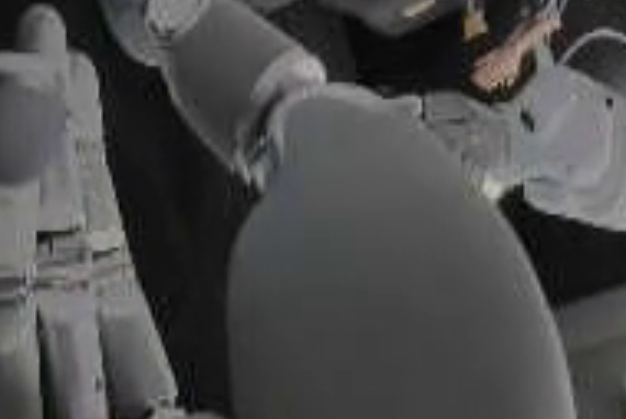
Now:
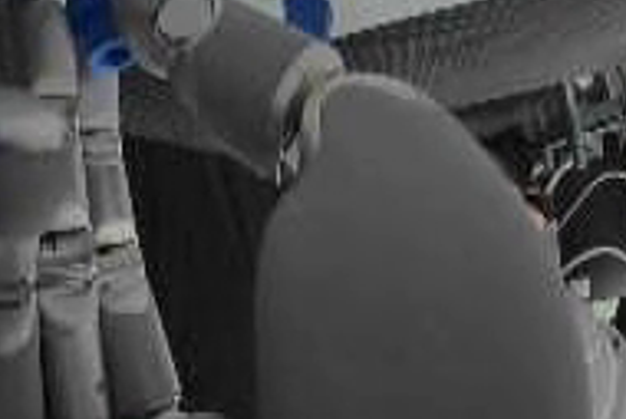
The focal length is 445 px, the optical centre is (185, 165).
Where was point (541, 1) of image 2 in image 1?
out of view
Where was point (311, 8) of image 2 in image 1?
out of view
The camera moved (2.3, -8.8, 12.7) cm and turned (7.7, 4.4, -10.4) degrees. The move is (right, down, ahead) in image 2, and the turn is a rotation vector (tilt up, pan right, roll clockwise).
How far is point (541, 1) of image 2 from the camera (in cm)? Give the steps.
Same point in image 1: out of view, so can't triangulate
Depth by eye ≈ 22.5 cm
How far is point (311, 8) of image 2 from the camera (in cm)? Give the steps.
Same point in image 1: out of view, so can't triangulate
Depth by eye ≈ 17.2 cm
